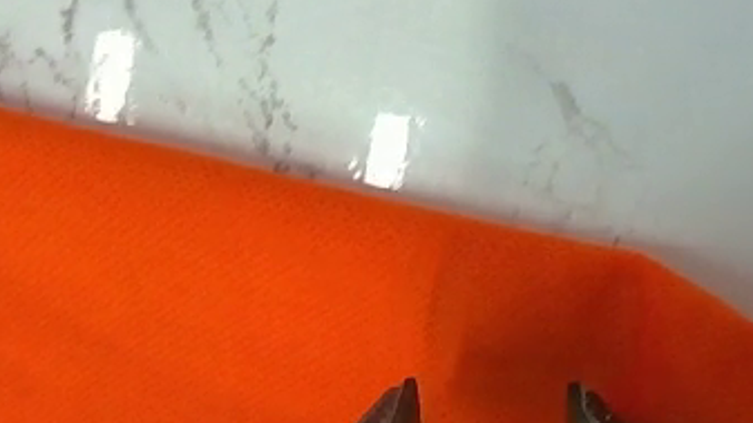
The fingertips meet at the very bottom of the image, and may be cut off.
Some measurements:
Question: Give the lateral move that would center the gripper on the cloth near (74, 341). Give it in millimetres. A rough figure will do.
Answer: For the cloth: 89 mm to the left.

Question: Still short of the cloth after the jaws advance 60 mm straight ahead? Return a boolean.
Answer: False

